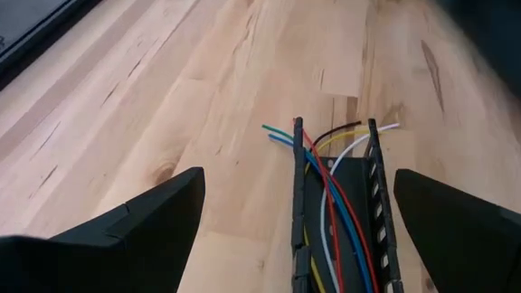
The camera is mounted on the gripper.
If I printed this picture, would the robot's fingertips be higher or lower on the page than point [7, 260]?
Higher
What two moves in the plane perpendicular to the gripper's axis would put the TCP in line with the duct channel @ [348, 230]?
Right 1.4 inches and down 2.7 inches
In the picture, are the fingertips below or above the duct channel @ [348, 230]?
Above
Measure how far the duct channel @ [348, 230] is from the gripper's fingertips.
Approx. 3.9 inches
